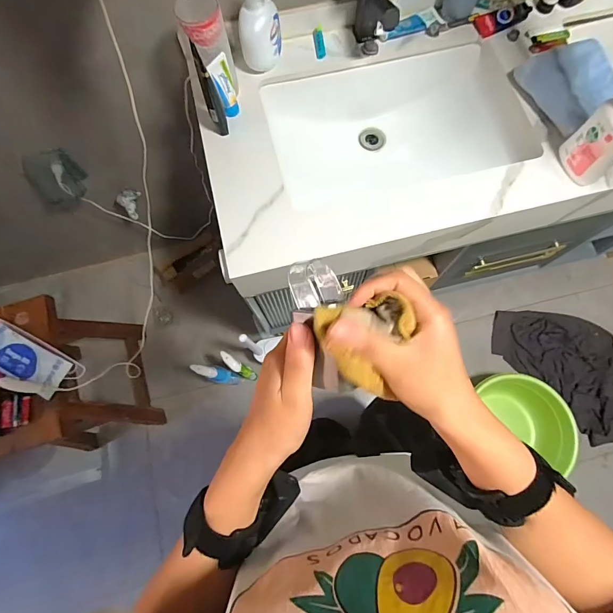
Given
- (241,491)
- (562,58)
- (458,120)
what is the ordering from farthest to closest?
1. (458,120)
2. (562,58)
3. (241,491)

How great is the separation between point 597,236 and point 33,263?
2.177 metres

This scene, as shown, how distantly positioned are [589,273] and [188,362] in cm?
181.4

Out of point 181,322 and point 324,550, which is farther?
point 181,322

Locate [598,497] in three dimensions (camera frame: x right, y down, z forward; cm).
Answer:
(110.1, 71.9, 133.4)

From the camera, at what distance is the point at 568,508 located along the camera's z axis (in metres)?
0.268

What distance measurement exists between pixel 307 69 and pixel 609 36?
3.735ft

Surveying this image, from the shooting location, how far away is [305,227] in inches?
29.74

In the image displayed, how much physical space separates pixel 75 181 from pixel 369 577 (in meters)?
1.230

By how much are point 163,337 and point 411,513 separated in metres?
1.369

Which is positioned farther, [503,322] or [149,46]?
[503,322]

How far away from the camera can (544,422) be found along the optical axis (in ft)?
4.290

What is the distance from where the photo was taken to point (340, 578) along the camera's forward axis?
0.230 m

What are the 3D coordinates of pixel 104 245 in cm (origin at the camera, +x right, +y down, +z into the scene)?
(-82.4, -24.9, 148.6)

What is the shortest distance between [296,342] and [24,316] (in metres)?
1.118

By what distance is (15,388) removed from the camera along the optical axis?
3.006 feet

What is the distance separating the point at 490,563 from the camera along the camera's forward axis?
0.216 m

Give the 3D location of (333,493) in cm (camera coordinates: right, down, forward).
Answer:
(2.8, 19.3, 37.1)

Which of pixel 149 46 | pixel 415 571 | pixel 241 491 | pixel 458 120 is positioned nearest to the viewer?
pixel 415 571

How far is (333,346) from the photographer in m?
0.224

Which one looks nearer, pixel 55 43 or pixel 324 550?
pixel 324 550

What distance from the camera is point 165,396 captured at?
1.471m

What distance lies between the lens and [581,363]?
144.3 cm
